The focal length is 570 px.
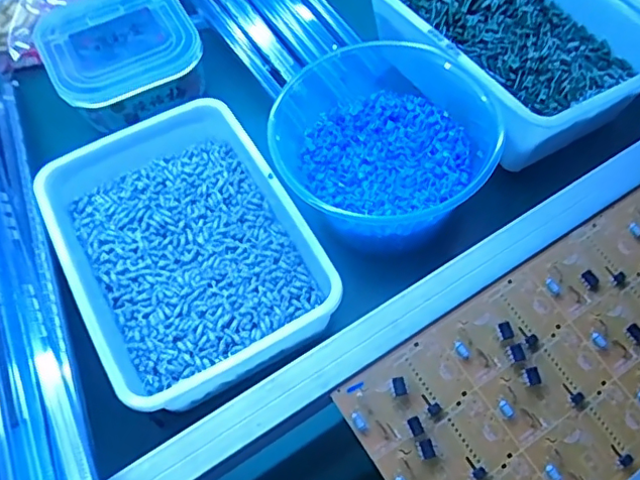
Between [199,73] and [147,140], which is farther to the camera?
[199,73]

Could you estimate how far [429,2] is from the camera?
0.446 metres

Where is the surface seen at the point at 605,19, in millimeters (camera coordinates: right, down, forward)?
(216, -164, 423)

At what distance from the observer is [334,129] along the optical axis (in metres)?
0.406

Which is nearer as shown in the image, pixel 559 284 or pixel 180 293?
pixel 559 284

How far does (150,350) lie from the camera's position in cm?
36.0

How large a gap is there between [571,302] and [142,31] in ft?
1.211

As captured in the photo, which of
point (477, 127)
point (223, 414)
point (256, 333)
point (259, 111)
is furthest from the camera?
point (259, 111)

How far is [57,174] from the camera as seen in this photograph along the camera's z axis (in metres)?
0.413

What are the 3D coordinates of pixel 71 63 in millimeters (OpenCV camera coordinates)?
(-182, -129, 451)

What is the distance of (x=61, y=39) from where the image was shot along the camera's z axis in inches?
18.28

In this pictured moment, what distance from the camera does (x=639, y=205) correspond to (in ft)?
1.048

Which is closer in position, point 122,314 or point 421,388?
point 421,388

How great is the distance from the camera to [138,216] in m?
0.412

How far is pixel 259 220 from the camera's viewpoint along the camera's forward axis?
15.91 inches

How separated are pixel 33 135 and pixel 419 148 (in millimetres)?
313

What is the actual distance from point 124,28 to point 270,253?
0.711 ft

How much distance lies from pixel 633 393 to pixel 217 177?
0.302 meters

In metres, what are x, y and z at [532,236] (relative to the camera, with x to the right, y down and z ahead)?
(0.122, -0.001, 0.314)

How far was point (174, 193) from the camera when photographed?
41.8 cm

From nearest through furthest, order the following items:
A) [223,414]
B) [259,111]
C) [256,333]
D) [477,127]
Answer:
[223,414] < [256,333] < [477,127] < [259,111]

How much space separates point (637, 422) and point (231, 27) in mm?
422

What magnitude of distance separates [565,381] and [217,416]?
179 millimetres
